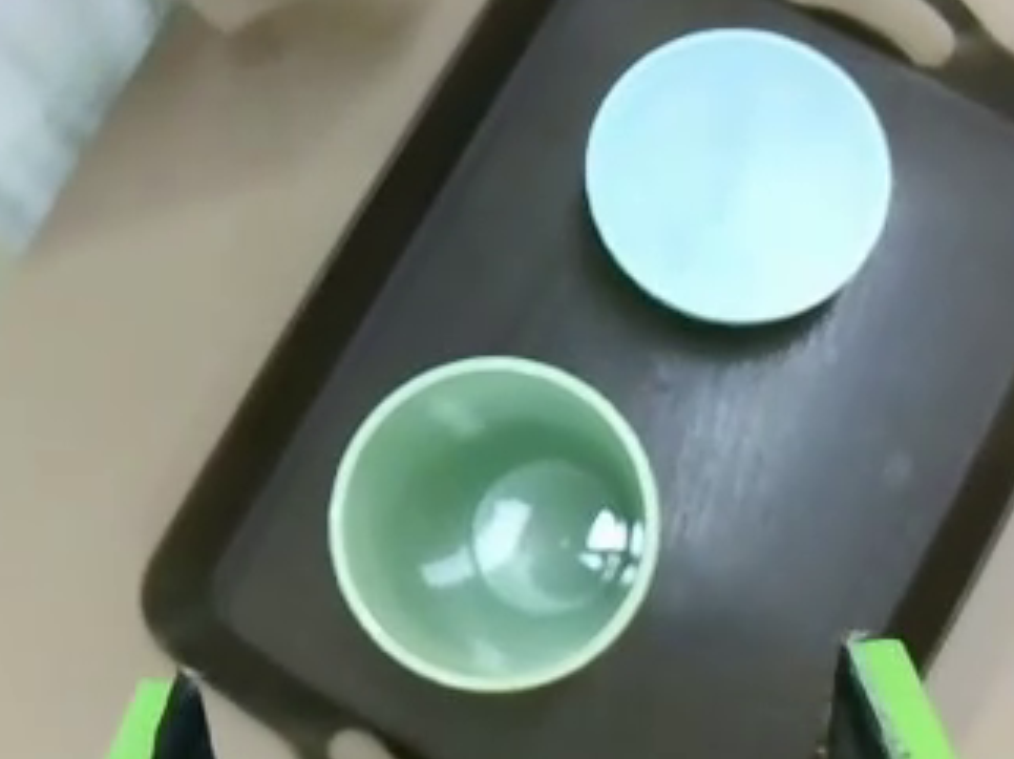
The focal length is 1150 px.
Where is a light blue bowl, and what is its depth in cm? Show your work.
Location: (738, 174)
Edge pixels: (587, 176), (892, 176)
Span in pixels = 892 − 587 = 305 px
Actual span ≈ 11.4 cm
Depth = focal length × actual span ÷ span in pixels = 1150 × 11.4 ÷ 305 = 43.0 cm
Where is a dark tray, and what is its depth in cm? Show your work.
Location: (996, 335)
Edge pixels: (348, 227), (965, 593)
Span in pixels = √((965 − 348)² + (593 − 227)²) = 717 px
Actual span ≈ 28.4 cm
Depth = focal length × actual span ÷ span in pixels = 1150 × 28.4 ÷ 717 = 45.6 cm
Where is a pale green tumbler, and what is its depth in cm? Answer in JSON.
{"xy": [492, 524], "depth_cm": 44.8}
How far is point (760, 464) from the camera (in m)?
0.44
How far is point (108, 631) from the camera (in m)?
0.47
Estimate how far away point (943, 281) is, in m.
0.44
